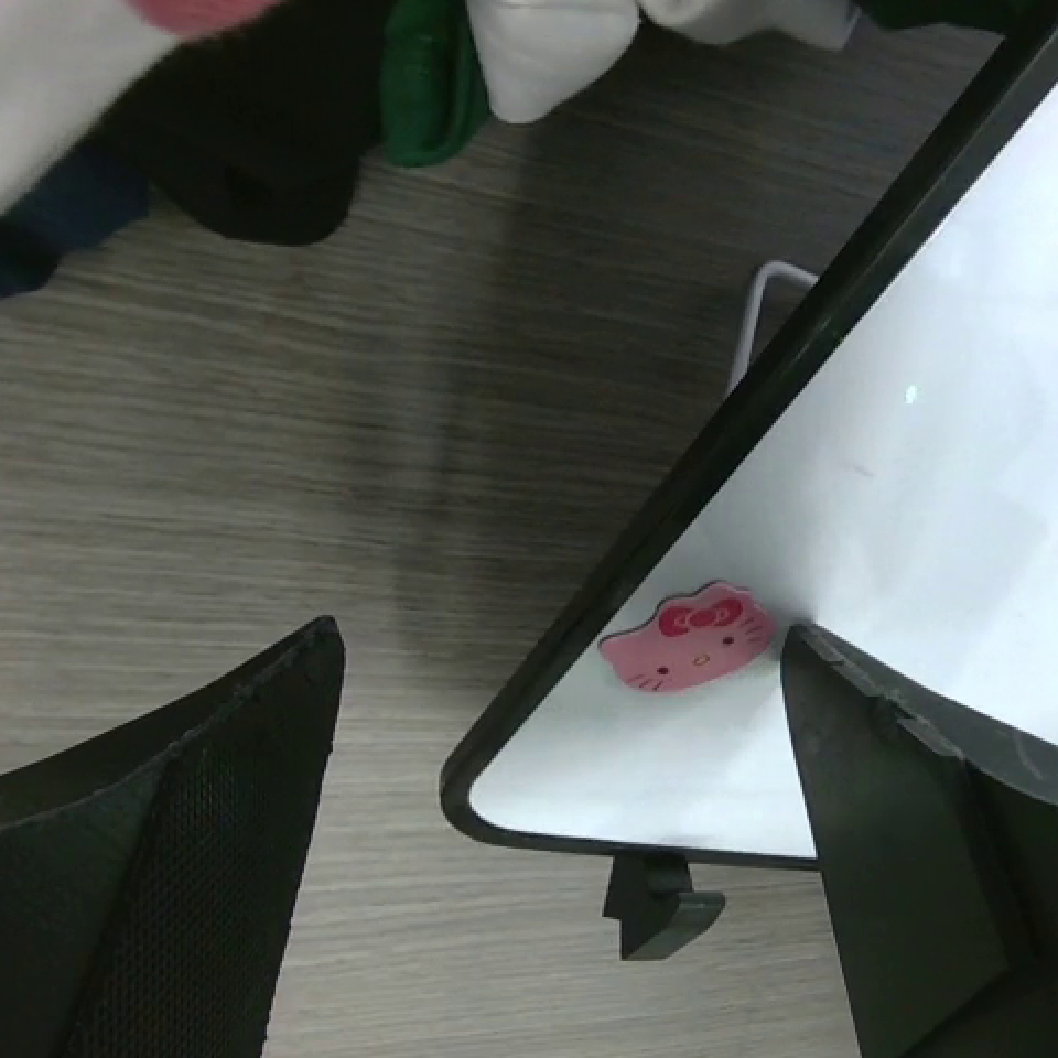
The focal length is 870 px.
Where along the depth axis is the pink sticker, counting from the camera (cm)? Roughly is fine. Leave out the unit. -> 15
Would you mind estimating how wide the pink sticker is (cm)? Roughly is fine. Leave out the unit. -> 3
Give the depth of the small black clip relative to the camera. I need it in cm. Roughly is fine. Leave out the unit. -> 19
